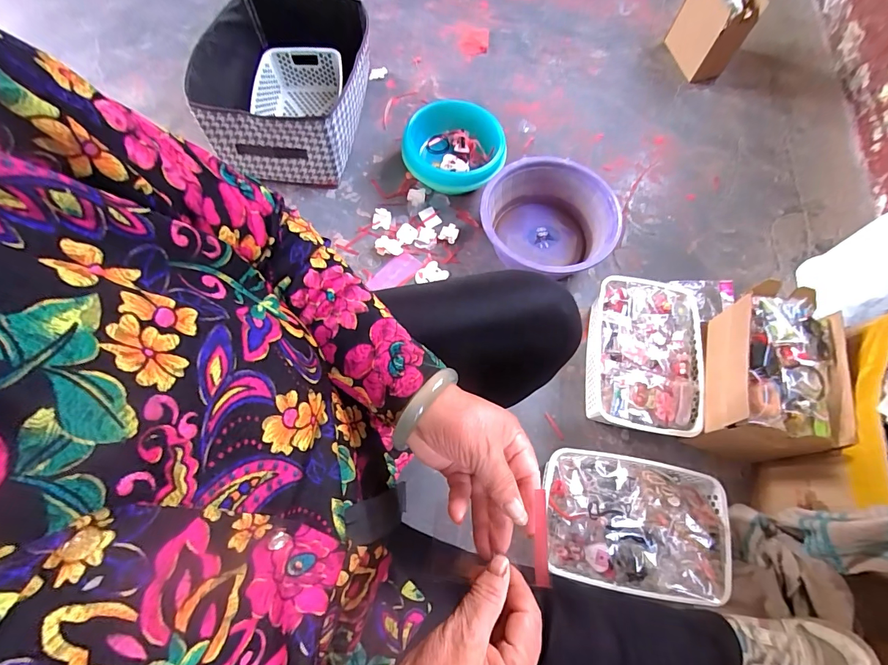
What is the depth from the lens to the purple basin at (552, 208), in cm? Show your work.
Edges: (479, 218), (623, 218)
Actual size parallel to the image plane: about 31.7 cm
Size in the image = 623 - 479 = 144 px
Focal length: about 410 px
Distance from the camera = focal length * actual size / size in the image = 410 * 31.7 / 144 = 90.3 cm
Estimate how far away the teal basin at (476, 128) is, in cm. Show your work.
Edges: (401, 146), (506, 146)
Actual size parallel to the image plane: about 25.2 cm
Size in the image = 506 - 401 = 105 px
Distance from the camera = focal length * actual size / size in the image = 410 * 25.2 / 105 = 98.4 cm
